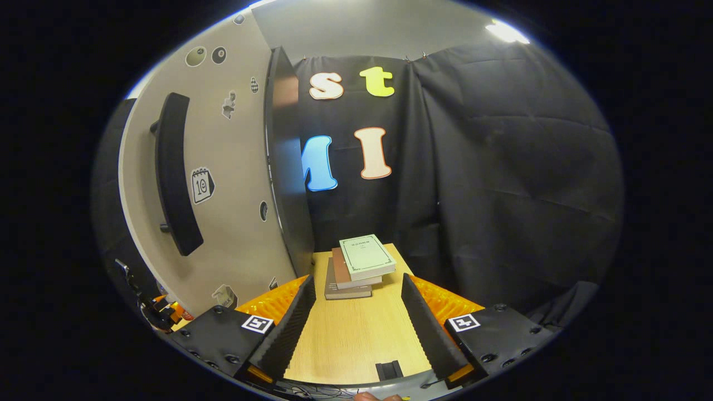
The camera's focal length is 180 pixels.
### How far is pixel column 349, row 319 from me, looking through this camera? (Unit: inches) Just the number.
16.6

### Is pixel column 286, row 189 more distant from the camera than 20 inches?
No.

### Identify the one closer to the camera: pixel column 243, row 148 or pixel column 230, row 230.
pixel column 230, row 230

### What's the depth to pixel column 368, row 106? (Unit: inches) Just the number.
30.2

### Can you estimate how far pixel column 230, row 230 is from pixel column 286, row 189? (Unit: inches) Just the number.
9.7

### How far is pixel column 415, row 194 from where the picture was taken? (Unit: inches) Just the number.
33.0

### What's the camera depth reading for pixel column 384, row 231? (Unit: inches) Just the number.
35.3

